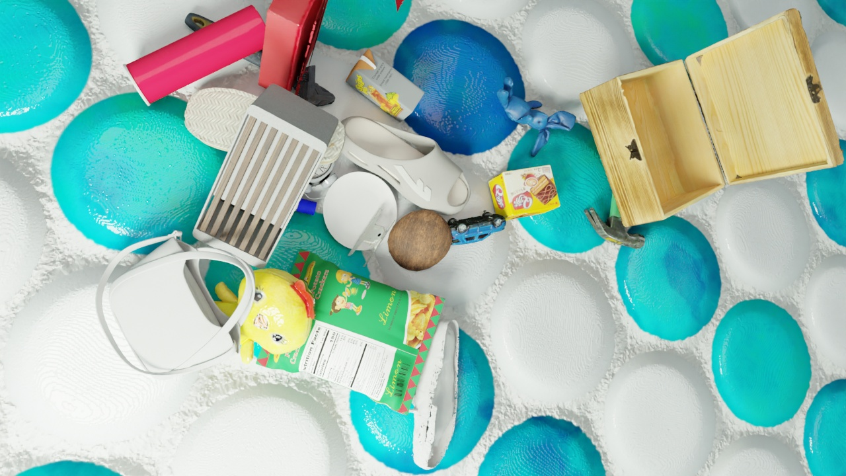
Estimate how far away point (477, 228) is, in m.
1.074
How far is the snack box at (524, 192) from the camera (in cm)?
113.2
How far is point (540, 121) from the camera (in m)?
1.123
